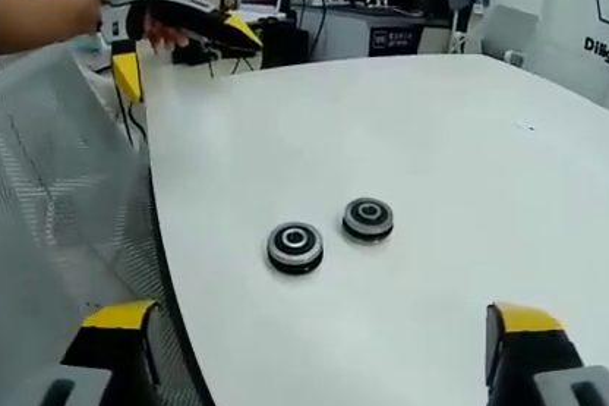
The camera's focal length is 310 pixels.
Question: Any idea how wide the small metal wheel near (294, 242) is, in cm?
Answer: 4.2 centimetres

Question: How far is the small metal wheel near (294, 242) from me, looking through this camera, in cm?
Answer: Depth: 23.0 centimetres.

